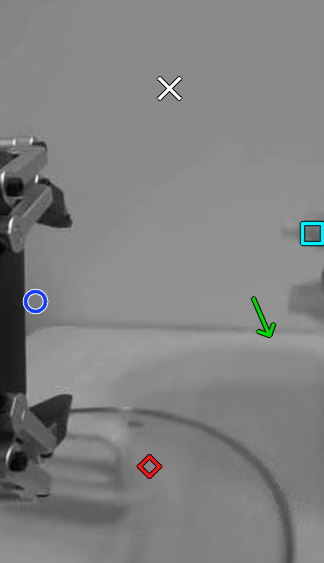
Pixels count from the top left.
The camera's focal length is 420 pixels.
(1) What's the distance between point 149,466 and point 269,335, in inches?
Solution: 13.7 inches
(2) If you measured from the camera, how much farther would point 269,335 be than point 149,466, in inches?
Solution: 11.7 inches
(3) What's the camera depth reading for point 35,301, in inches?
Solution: 28.9 inches
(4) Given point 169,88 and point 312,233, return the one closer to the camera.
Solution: Point 312,233
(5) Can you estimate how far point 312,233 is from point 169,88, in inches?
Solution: 17.1 inches
